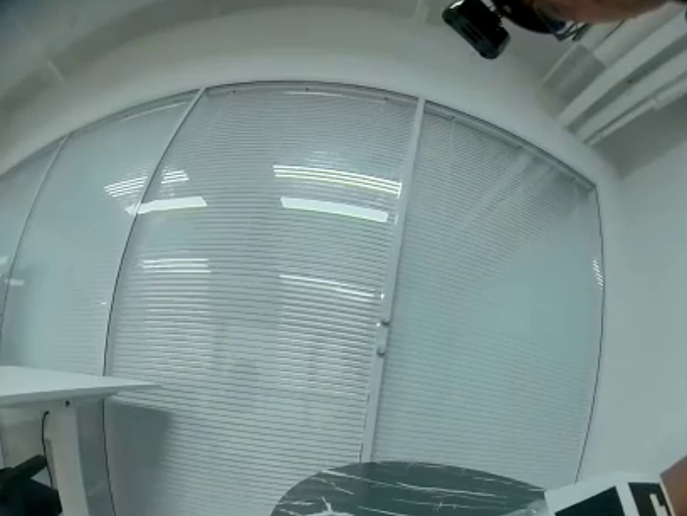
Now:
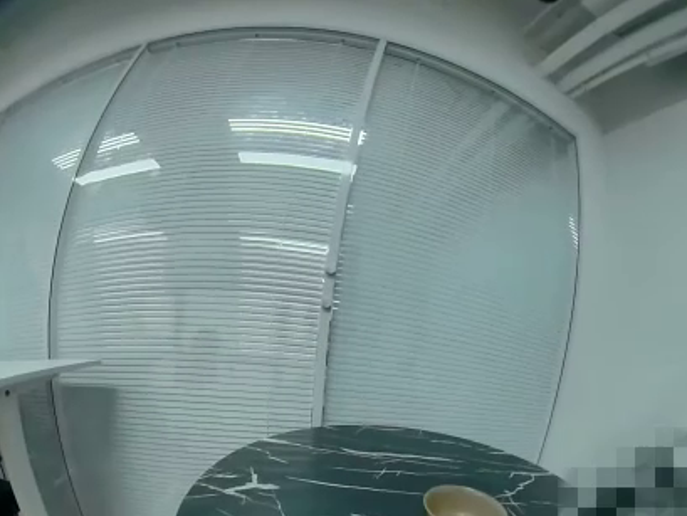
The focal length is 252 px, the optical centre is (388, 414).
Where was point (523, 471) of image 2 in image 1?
hidden
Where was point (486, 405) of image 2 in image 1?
[521, 445]
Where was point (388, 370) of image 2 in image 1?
[433, 411]
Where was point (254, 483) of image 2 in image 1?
[329, 511]
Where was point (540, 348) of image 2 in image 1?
[571, 390]
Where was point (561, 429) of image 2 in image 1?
[593, 467]
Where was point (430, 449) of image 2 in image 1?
[476, 486]
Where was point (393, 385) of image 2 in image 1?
[437, 425]
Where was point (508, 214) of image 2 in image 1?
[539, 266]
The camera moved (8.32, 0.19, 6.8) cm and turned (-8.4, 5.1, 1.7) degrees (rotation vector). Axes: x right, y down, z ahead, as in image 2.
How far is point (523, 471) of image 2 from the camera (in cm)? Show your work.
Same point in image 1: hidden, so can't triangulate
Estimated depth ~ 59.3 cm
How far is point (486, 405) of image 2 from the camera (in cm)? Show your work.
Same point in image 1: (521, 445)
Lens distortion: too large to triangulate
Estimated depth ~ 101.0 cm
